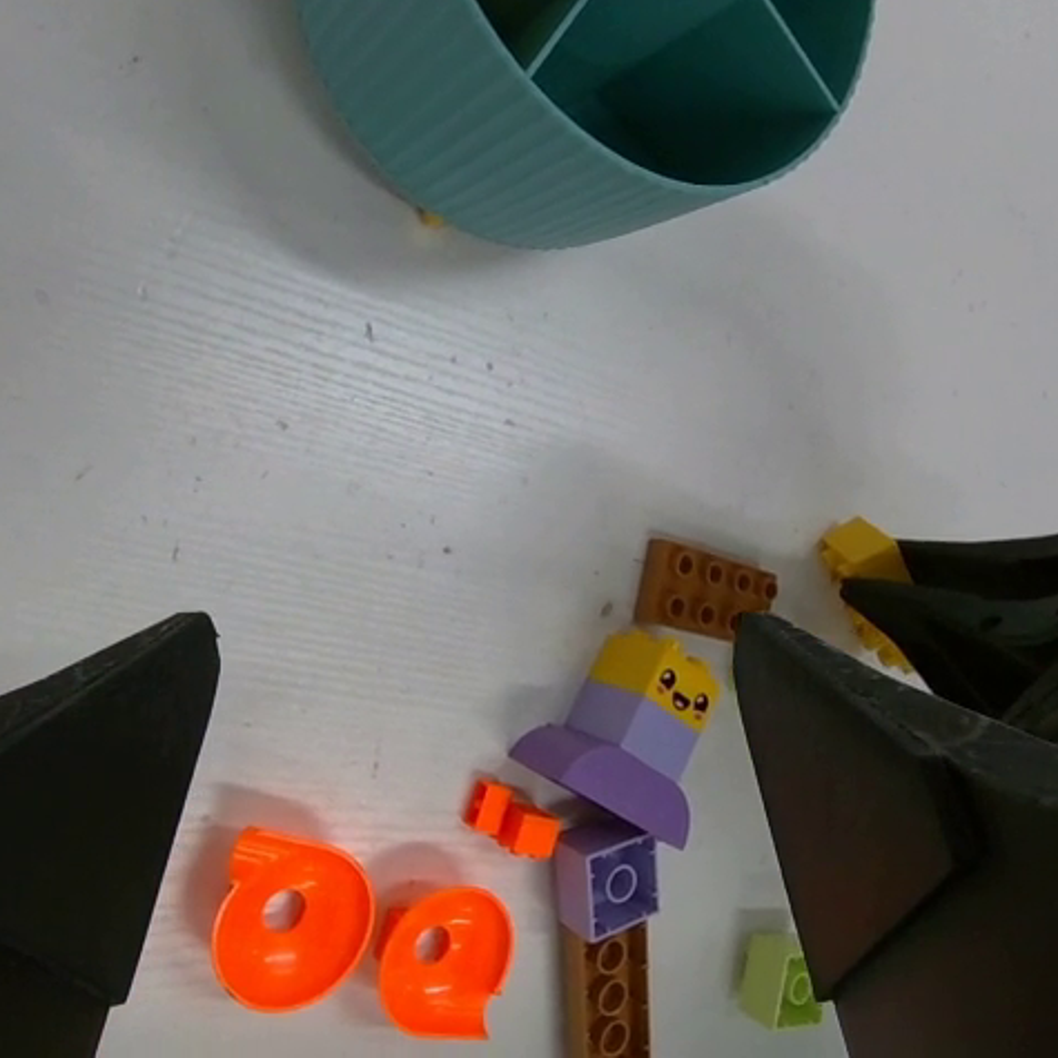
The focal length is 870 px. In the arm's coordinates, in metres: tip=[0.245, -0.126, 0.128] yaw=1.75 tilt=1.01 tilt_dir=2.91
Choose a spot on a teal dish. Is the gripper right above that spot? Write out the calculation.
Teal dish: at (544, 116)
Where the gripper would land: (259, 592)
Gap right in the picture ≈ 0.034 m
Gap up in the picture ≈ 0.108 m
Picture right, in the arm's axes = (cos(yaw), sin(yaw)) = (cos(1.75), sin(1.75)) = (-0.178, 0.984)
Picture up, in the arm's axes = (-sin(yaw), cos(yaw)) = (-0.984, -0.178)
Move = gap right · picture right + gap up · picture up = 0.034 · (-0.178, 0.984) + 0.108 · (-0.984, -0.178) = (-0.112, 0.014) m
New position = tip + move = (0.245, -0.126) + (-0.112, 0.014) = (0.133, -0.112) m
Distance to move = √((-0.112)² + 0.014²) = 0.113 m
Lined up (within 0.02 m)? 0.113 ≥ 0.02, so no
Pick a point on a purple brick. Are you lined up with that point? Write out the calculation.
Purple brick: at (609, 892)
Where the gripper would land: (259, 592)
Gap right in the picture ≈ 0.118 m
Gap up in the picture ≈ -0.109 m
Picture right, in the arm's axes = (cos(yaw), sin(yaw)) = (cos(1.75), sin(1.75)) = (-0.178, 0.984)
Picture up, in the arm's axes = (-sin(yaw), cos(yaw)) = (-0.984, -0.178)
Move = gap right · picture right + gap up · picture up = 0.118 · (-0.178, 0.984) + (-0.109) · (-0.984, -0.178) = (0.086, 0.136) m
New position = tip + move = (0.245, -0.126) + (0.086, 0.136) = (0.331, 0.010) m
Distance to move = √(0.086² + 0.136²) = 0.161 m
Lined up (within 0.02 m)? 0.161 ≥ 0.02, so no
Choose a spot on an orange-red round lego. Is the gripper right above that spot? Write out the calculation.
Orange-red round lego: at (277, 967)
Where the gripper would land: (259, 592)
Gap right in the picture ≈ 0.001 m
Gap up in the picture ≈ -0.107 m
Picture right, in the arm's axes = (cos(yaw), sin(yaw)) = (cos(1.75), sin(1.75)) = (-0.178, 0.984)
Picture up, in the arm's axes = (-sin(yaw), cos(yaw)) = (-0.984, -0.178)
Move = gap right · picture right + gap up · picture up = 0.001 · (-0.178, 0.984) + (-0.107) · (-0.984, -0.178) = (0.105, 0.020) m
New position = tip + move = (0.245, -0.126) + (0.105, 0.020) = (0.350, -0.106) m
Distance to move = √(0.105² + 0.020²) = 0.107 m
Lined up (within 0.02 m)? 0.107 ≥ 0.02, so no
